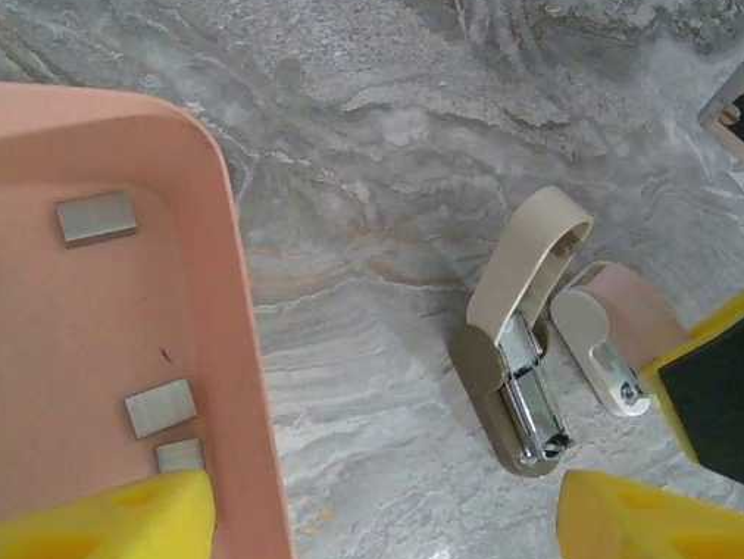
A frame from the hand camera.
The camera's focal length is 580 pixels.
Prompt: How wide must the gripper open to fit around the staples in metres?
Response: 0.014

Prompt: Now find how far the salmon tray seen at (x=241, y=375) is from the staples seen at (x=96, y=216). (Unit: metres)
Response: 0.067

